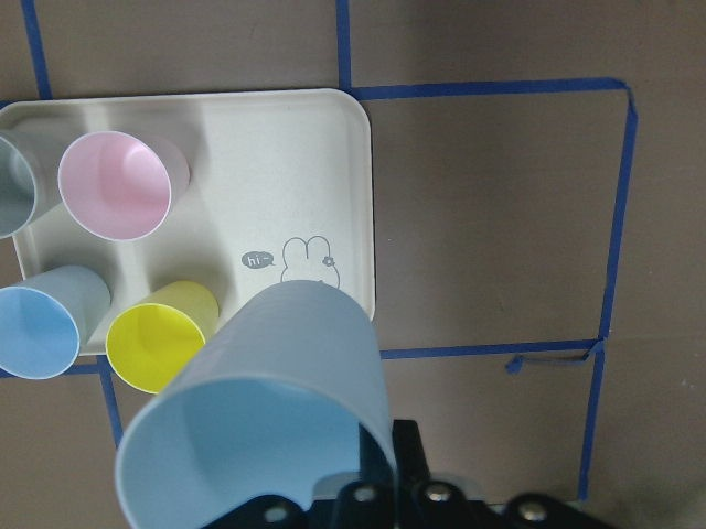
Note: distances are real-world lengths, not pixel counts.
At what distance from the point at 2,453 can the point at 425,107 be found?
52.8 cm

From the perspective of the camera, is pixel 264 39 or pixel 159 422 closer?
pixel 159 422

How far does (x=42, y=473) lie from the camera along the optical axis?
1.707 feet

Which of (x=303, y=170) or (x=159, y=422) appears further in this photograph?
(x=303, y=170)

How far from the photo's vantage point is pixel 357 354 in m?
0.152

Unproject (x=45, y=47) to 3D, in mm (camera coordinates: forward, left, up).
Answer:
(397, 242, 171)

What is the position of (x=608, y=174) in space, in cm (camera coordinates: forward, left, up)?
(44.4, -21.9, 8.0)

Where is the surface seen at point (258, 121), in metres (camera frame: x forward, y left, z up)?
(0.419, 0.079, 0.119)

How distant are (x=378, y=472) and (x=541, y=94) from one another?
382mm

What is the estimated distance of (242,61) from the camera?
40.5 centimetres

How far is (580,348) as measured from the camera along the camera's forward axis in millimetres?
498

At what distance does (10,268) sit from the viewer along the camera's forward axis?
1.476 ft

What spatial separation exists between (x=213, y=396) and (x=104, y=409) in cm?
39.7

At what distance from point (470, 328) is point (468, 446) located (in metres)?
0.134

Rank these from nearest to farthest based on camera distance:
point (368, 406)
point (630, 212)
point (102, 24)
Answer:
point (368, 406) → point (102, 24) → point (630, 212)

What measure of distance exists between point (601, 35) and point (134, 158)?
1.275 ft

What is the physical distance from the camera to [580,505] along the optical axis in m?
0.558

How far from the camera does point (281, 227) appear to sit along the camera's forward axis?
44.9 centimetres

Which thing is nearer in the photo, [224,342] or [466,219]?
[224,342]

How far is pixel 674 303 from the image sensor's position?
1.595ft

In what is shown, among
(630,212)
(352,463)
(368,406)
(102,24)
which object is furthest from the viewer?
(630,212)

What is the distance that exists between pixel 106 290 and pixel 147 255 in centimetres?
4.8

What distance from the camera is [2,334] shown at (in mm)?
390
